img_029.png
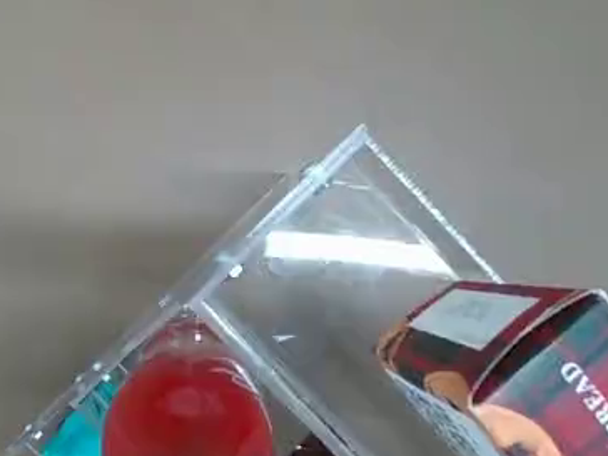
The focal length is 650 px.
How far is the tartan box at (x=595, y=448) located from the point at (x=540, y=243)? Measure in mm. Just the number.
269
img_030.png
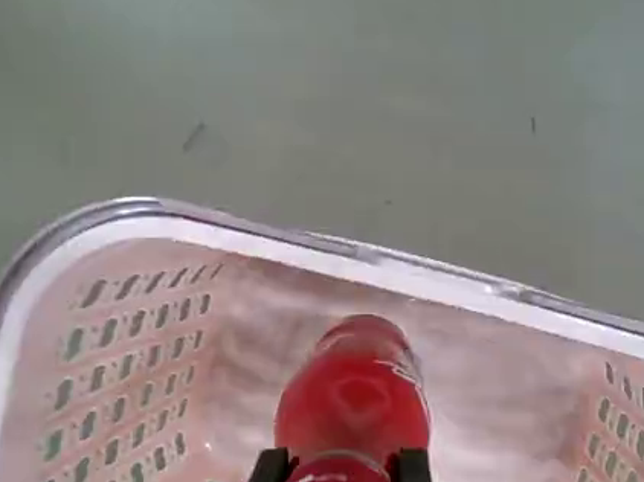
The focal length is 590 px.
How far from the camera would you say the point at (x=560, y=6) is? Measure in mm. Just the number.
324
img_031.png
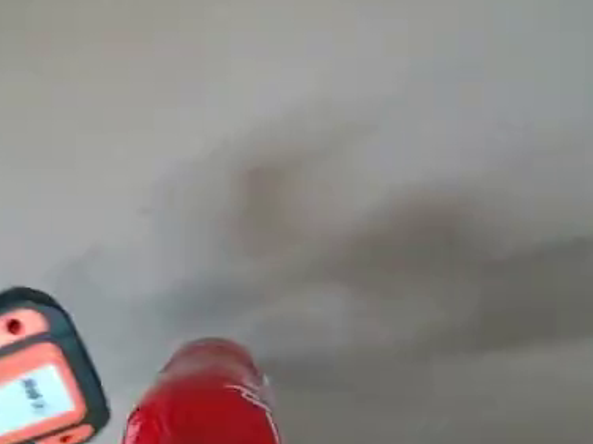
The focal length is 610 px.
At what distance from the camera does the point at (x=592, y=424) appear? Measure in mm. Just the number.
336
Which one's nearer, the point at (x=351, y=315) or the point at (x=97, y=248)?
point at (x=351, y=315)
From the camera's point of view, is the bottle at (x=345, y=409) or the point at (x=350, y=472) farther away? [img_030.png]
bottle at (x=345, y=409)
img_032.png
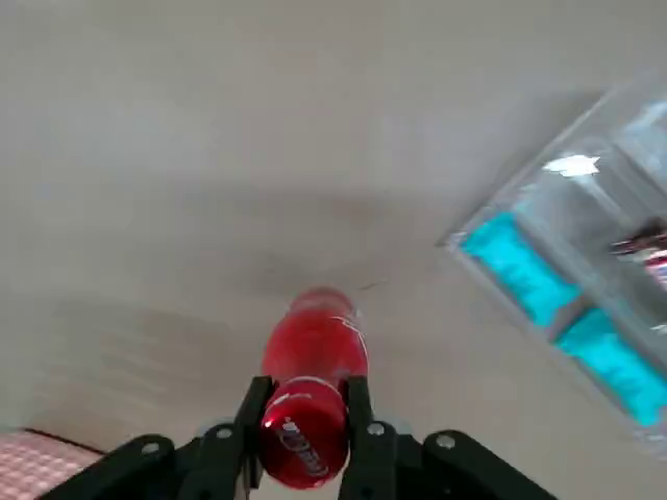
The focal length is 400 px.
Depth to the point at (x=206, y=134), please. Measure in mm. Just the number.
497
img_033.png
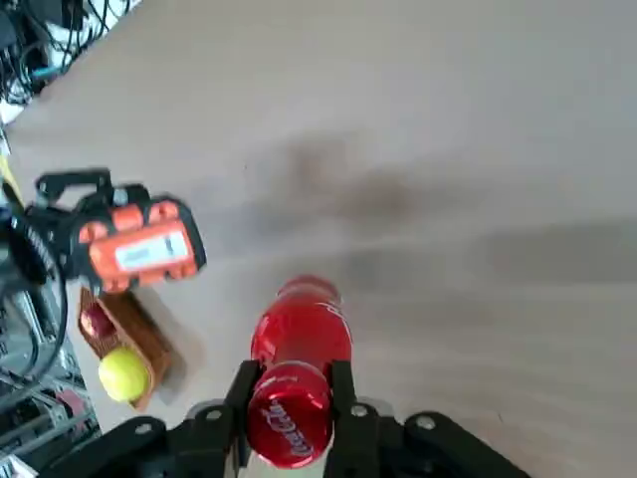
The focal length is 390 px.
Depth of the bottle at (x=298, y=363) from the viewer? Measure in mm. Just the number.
133
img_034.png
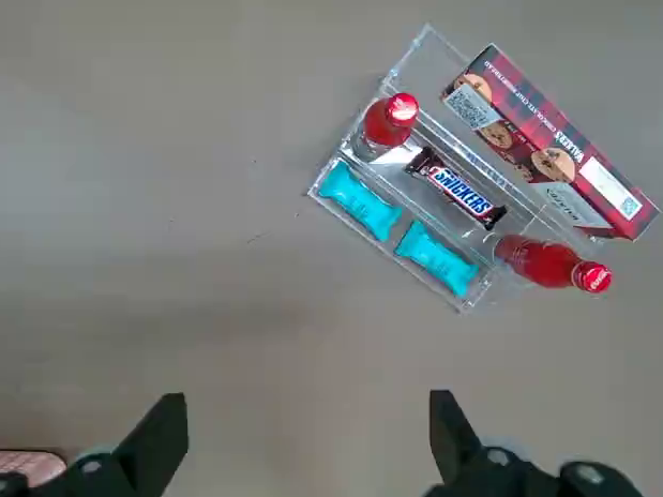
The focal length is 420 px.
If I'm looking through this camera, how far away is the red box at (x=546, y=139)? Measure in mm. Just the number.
392
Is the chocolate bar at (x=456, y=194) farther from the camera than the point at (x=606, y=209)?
yes
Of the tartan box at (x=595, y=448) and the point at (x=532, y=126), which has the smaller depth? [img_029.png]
tartan box at (x=595, y=448)
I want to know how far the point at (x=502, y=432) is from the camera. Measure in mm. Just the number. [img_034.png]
686
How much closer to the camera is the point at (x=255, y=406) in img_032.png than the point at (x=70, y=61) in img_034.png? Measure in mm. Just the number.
468
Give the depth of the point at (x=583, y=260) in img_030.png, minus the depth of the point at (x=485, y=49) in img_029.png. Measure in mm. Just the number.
-64
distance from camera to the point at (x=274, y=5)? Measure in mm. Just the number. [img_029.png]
381
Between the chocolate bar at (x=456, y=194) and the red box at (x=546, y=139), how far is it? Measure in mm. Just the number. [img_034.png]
153
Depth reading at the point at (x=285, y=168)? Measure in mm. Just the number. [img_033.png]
511
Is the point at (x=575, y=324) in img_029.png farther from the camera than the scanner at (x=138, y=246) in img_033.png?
no
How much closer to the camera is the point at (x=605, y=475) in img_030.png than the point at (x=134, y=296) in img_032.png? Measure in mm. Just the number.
262
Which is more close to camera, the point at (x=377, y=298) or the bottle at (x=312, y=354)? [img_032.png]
bottle at (x=312, y=354)
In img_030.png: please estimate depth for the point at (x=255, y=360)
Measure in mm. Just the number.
377
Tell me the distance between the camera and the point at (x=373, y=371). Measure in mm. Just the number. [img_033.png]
511
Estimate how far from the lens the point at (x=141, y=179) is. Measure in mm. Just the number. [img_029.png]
367
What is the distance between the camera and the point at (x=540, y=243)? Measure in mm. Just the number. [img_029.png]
407
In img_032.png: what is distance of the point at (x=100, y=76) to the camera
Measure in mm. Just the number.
514
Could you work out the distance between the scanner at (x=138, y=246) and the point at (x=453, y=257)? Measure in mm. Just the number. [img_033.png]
305
